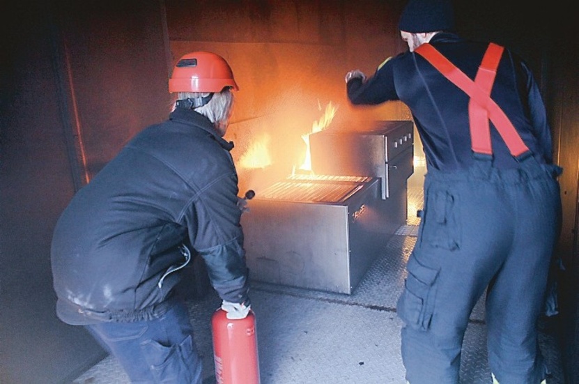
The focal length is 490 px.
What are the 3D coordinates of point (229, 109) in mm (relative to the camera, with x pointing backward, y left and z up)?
(-2098, 256, 354)

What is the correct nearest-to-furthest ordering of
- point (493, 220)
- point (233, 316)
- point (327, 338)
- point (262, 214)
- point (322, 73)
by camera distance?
point (493, 220)
point (233, 316)
point (327, 338)
point (262, 214)
point (322, 73)

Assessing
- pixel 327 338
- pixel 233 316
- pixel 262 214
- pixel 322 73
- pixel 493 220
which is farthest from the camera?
pixel 322 73

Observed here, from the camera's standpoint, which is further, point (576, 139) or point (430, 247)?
point (576, 139)

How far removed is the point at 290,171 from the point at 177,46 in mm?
1681

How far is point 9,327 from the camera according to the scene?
2.30 m

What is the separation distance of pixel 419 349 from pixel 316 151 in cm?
236

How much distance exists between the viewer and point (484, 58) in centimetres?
189

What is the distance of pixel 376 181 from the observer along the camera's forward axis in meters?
3.85

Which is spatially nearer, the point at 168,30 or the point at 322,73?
the point at 168,30

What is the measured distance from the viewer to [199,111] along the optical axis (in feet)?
6.59

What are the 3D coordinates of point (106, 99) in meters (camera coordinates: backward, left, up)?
(-2.69, 1.00, 0.51)

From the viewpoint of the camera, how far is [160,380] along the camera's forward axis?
1.93 m

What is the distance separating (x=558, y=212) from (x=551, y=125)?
1.74 metres

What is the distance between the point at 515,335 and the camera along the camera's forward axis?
1.98 meters

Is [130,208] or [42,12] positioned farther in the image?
[42,12]

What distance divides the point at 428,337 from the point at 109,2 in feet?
7.63

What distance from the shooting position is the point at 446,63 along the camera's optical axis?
1.88 m

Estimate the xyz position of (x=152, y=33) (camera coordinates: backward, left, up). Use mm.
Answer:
(-2934, 821, 946)

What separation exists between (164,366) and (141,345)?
12 centimetres

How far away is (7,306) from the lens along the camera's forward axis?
2.29 metres

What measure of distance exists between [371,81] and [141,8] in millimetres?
1525

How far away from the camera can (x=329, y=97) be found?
5.04 metres
